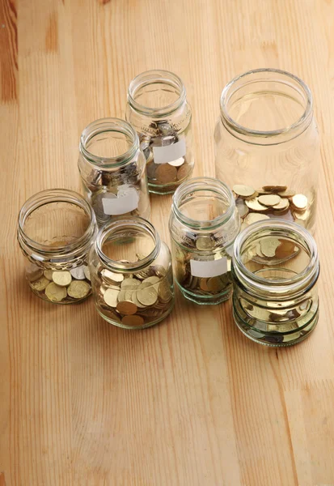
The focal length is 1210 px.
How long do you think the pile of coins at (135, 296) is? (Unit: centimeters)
Approx. 7.0 centimetres.

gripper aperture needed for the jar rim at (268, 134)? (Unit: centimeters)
Approx. 8.3 centimetres.

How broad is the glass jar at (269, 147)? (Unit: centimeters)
Approx. 9.9 centimetres.

